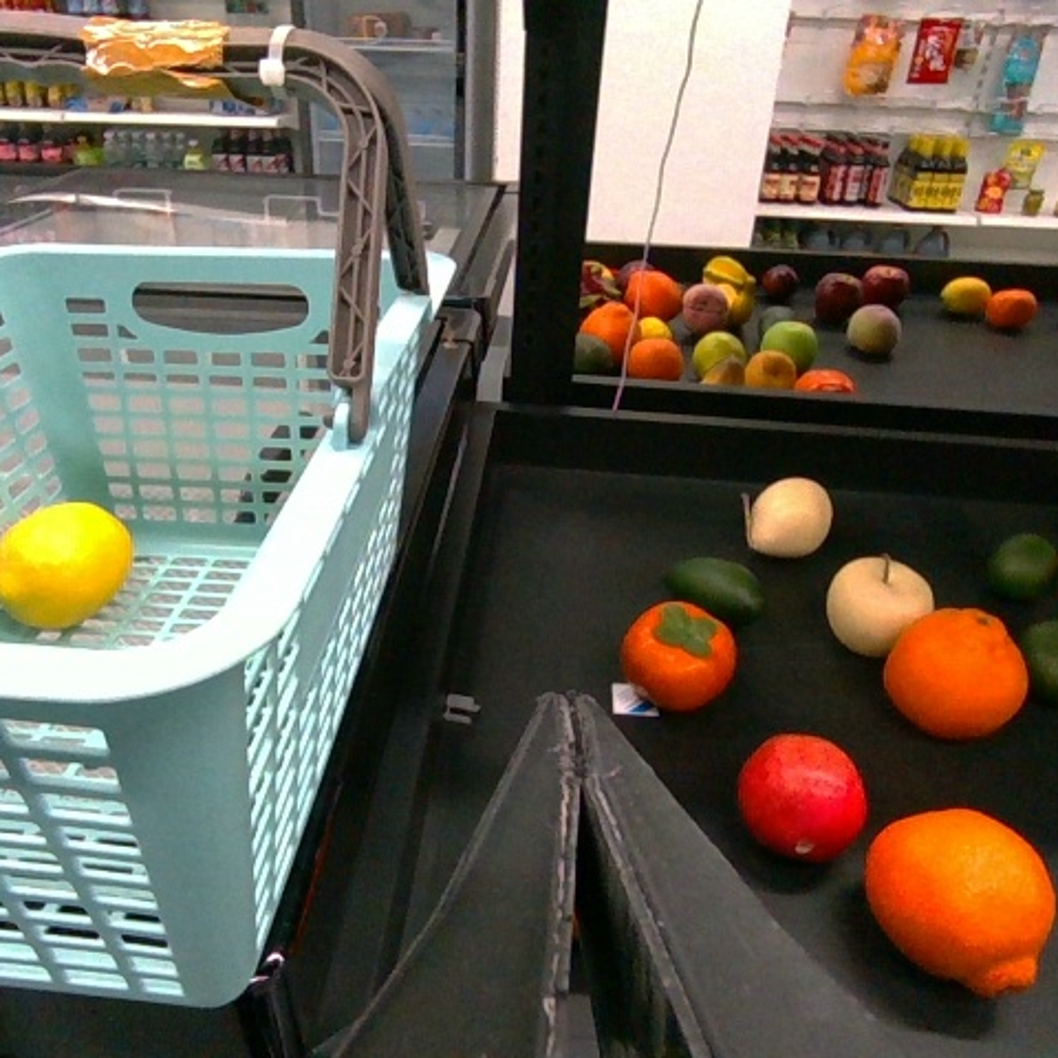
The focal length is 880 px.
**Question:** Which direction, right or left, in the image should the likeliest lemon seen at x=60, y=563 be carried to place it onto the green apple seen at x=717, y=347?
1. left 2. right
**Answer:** 2

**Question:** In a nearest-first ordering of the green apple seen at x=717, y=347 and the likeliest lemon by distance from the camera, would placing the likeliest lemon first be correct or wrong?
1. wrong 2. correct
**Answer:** 2

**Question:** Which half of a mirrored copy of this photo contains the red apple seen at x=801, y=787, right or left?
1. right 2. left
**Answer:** 2

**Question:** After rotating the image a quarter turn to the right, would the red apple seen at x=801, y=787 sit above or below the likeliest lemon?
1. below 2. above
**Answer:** 1

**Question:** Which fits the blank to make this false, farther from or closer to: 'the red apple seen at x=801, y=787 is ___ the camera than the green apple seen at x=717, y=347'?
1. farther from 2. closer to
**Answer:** 1

